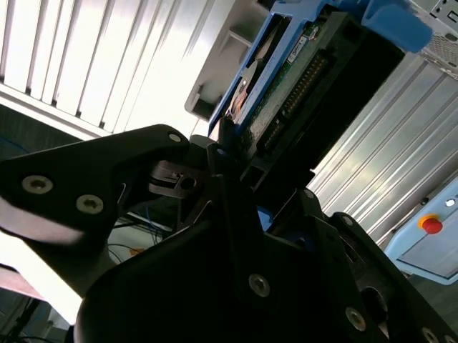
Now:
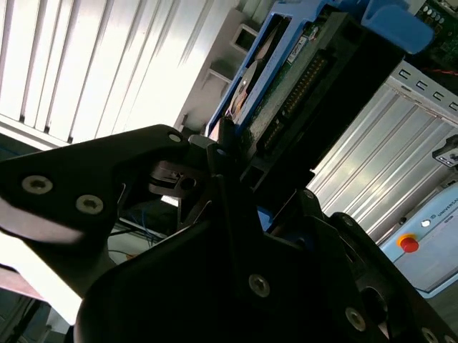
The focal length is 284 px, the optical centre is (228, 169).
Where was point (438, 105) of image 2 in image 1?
out of view
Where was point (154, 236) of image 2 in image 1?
[159, 229]
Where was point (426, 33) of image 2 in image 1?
moved
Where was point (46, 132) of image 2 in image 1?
[54, 105]
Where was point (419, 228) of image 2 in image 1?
[443, 208]
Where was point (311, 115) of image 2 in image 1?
moved
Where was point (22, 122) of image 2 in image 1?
[28, 94]
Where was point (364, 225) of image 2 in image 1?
[383, 207]
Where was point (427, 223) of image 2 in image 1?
[451, 202]
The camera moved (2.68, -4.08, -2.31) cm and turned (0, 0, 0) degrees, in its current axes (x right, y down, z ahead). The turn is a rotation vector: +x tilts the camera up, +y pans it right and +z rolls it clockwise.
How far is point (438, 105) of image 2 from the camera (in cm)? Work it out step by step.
In image 1: out of view, so can't triangulate
Depth ≈ 27.4 cm
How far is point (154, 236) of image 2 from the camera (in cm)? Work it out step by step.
In image 1: (159, 229)
Lens distortion: small
Without the rotation = (159, 229) rotated by (0, 0, 0) degrees = (159, 229)
Shift in y = 229 - 236 = -7 px, too small to triangulate
Depth ≈ 138.8 cm
